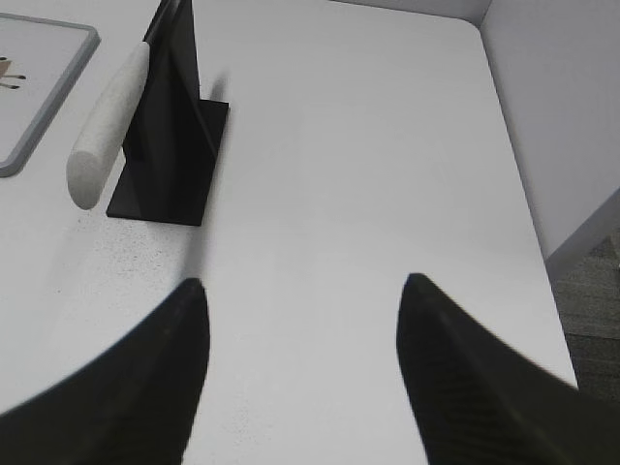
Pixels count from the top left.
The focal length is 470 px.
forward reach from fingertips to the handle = 0.146 meters
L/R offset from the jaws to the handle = 0.109 meters left
